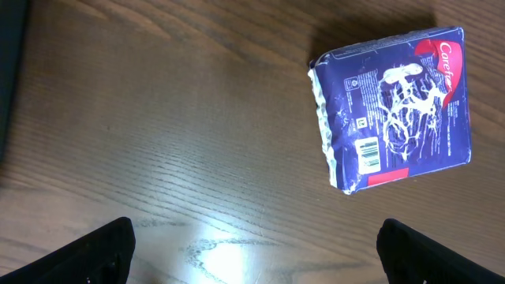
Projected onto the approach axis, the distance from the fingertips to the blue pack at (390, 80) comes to 14 centimetres.
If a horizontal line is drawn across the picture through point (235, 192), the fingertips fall below it.
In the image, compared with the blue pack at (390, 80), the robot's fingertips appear lower.
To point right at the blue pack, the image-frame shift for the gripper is up.
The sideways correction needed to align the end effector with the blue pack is 11 centimetres right.
